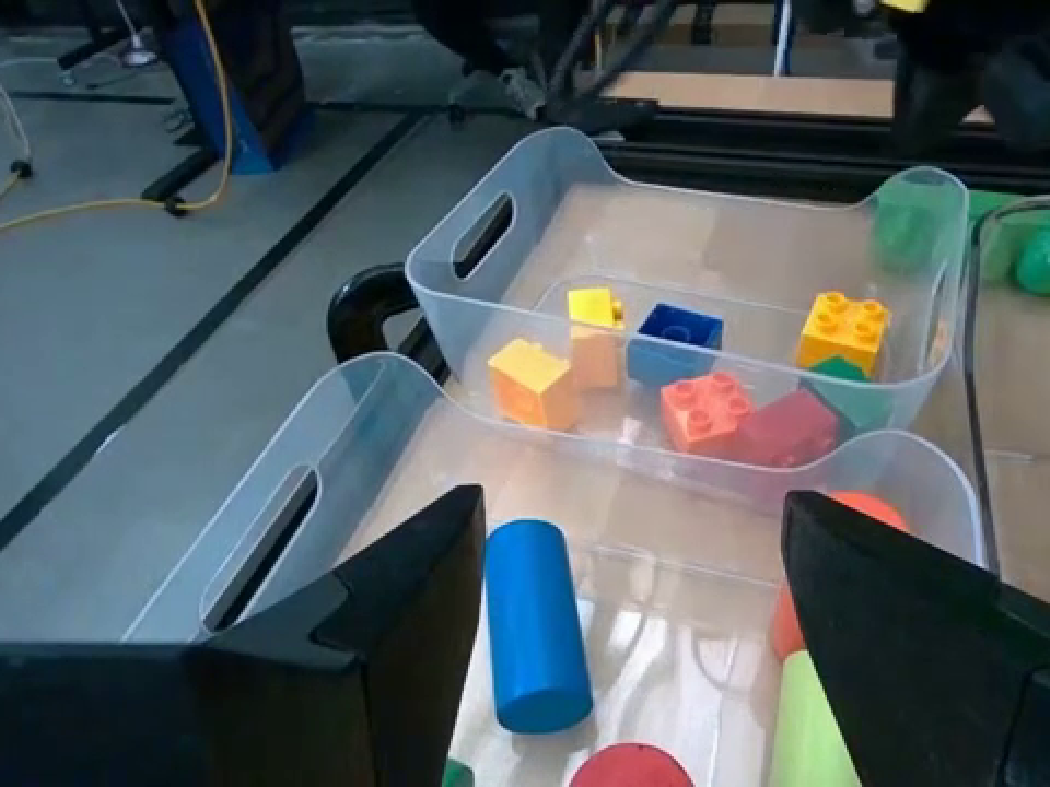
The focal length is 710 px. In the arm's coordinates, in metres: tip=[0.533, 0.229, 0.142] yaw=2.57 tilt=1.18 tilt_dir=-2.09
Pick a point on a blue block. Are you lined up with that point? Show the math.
Blue block: at (661, 363)
Where the gripper would land if lowered vertically: (642, 744)
Error right in the image: about 0.018 m
Error up in the image: about 0.129 m
Image right, in the arm's axes = (cos(yaw), sin(yaw)) = (cos(2.57), sin(2.57)) = (-0.841, 0.541)
Image up, in the arm's axes = (-sin(yaw), cos(yaw)) = (-0.541, -0.841)
Move = error right * image right + error up * image up = 0.018 * (-0.841, 0.541) + 0.129 * (-0.541, -0.841) = (-0.085, -0.099) m
New position = tip + move = (0.533, 0.229) + (-0.085, -0.099) = (0.448, 0.130) m
Distance to move = sqrt((-0.085)^2 + (-0.099)^2) = 0.130 m
Lined up (within 0.02 m)? 0.130 >= 0.02, so no
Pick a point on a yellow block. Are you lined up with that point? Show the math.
Yellow block: at (530, 374)
Where the gripper would land if lowered vertically: (642, 744)
Error right in the image: about -0.034 m
Error up in the image: about 0.156 m
Image right, in the arm's axes = (cos(yaw), sin(yaw)) = (cos(2.57), sin(2.57)) = (-0.841, 0.541)
Image up, in the arm's axes = (-sin(yaw), cos(yaw)) = (-0.541, -0.841)
Move = error right * image right + error up * image up = -0.034 * (-0.841, 0.541) + 0.156 * (-0.541, -0.841) = (-0.056, -0.150) m
New position = tip + move = (0.533, 0.229) + (-0.056, -0.150) = (0.477, 0.079) m
Distance to move = sqrt((-0.056)^2 + (-0.150)^2) = 0.160 m
Lined up (within 0.02 m)? 0.160 >= 0.02, so no
